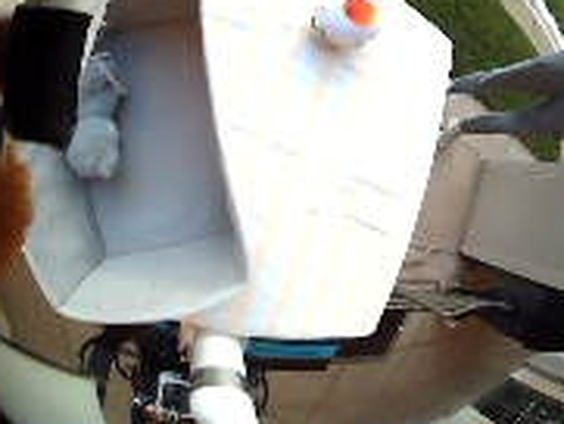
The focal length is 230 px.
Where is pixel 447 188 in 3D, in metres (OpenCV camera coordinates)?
(1.125, -0.089, 1.385)

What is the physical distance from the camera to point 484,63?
3.861ft

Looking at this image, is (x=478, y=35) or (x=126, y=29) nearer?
(x=126, y=29)

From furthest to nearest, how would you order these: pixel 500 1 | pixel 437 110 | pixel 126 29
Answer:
pixel 500 1
pixel 437 110
pixel 126 29

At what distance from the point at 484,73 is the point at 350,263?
1335mm

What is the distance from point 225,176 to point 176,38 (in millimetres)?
248

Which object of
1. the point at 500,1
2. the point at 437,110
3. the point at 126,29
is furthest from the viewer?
the point at 500,1

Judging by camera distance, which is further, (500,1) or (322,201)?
(500,1)

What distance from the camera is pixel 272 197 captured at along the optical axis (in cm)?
37.3

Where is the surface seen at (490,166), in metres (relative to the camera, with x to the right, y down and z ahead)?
(1.604, -0.221, 1.366)

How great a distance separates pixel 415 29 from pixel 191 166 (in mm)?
518

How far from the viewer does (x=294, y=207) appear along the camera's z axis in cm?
38.4

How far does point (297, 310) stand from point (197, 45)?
0.467m

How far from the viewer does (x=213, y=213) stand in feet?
1.141

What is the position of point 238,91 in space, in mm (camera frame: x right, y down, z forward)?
(-71, -171, 317)

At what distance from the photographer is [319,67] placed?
32.8 cm

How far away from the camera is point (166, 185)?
325mm

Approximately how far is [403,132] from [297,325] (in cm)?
42.1

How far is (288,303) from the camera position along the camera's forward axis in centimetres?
43.2

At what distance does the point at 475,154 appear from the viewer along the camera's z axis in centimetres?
137.7

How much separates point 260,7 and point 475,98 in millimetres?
1859

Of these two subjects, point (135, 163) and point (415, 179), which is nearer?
point (135, 163)

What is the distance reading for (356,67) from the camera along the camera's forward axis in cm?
33.9
